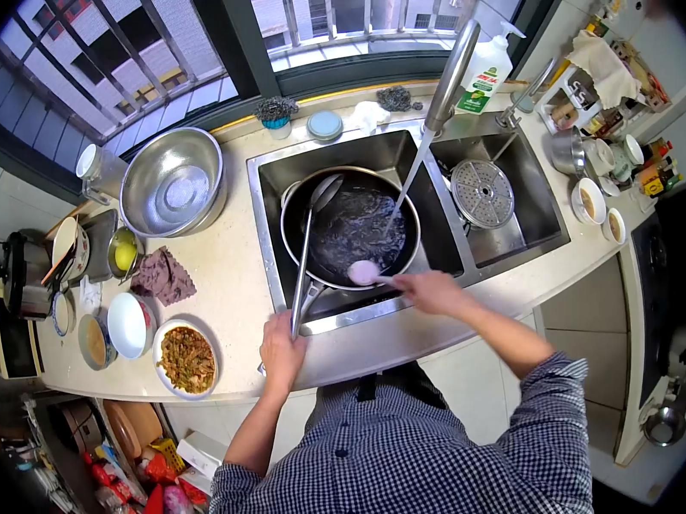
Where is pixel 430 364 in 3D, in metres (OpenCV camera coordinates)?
(0.448, 0.558, 1.232)

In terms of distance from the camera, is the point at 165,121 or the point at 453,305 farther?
the point at 165,121

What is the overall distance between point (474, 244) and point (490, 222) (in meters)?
0.12

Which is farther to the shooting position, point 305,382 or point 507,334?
point 305,382

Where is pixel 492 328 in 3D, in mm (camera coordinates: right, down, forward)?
(200, 98, 306)

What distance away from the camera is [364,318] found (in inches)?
19.68

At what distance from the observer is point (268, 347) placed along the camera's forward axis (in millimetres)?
404

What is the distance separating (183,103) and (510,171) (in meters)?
1.02

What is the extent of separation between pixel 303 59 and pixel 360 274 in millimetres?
616

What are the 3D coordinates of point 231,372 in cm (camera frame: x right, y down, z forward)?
(-22.8, 23.8, 47.2)

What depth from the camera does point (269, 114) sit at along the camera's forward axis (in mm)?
466

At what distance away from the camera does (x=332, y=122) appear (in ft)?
1.80

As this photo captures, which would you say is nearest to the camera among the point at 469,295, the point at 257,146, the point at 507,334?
the point at 507,334

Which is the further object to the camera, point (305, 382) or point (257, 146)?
point (257, 146)

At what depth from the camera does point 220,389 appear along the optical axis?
0.46 m

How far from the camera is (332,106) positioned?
0.55m

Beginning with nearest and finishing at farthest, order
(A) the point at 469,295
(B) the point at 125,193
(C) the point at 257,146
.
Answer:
(A) the point at 469,295
(B) the point at 125,193
(C) the point at 257,146

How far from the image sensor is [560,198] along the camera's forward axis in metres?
0.52

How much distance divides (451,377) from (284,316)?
3.759ft

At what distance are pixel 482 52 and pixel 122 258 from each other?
0.93m

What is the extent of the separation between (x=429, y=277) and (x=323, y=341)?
0.24 meters

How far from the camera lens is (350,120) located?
1.821 ft

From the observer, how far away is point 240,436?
32.0 cm
